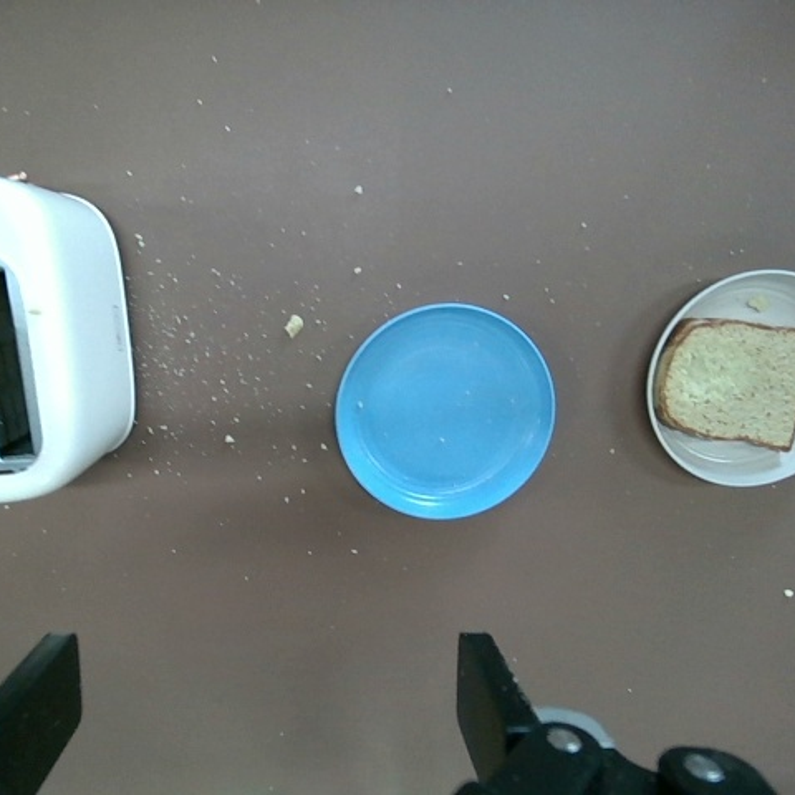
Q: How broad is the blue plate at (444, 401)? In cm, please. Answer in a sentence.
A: I'd say 19.9 cm.
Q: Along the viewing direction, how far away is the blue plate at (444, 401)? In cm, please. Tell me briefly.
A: About 59.3 cm.
